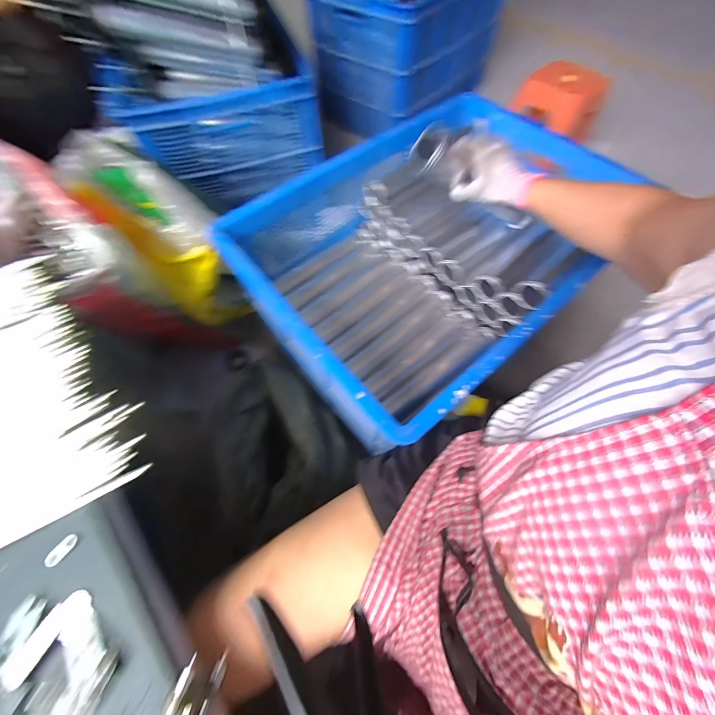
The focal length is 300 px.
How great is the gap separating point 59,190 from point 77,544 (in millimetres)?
624

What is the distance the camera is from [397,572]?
35.4 cm

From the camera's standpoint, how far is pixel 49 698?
0.829ft

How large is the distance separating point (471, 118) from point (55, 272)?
1060 millimetres

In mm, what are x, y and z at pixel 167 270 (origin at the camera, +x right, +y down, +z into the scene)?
(-454, -207, 728)

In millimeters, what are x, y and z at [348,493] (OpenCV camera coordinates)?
(-12, 194, 433)

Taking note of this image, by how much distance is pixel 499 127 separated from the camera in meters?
0.805

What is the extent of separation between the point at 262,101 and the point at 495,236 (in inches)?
31.62

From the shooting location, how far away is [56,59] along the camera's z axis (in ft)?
3.386

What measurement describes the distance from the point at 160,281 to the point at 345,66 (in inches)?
60.92

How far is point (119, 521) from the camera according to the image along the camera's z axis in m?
0.326

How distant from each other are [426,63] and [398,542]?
199.8 centimetres

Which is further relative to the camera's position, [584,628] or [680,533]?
[584,628]

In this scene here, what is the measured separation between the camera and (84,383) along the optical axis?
0.366 m

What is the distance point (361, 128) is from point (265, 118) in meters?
1.104

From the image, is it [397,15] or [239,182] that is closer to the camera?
[239,182]

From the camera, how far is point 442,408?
0.438 meters

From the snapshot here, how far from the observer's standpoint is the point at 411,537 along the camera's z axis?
360 mm

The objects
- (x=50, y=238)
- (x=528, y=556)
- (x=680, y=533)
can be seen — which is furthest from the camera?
(x=50, y=238)

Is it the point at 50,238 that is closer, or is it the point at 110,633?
the point at 110,633

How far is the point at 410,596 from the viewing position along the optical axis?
0.354 meters

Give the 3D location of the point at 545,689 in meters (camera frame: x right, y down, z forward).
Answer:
(0.166, 0.294, 0.269)

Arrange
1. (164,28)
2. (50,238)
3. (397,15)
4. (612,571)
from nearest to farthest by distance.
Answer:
(612,571) < (50,238) < (164,28) < (397,15)
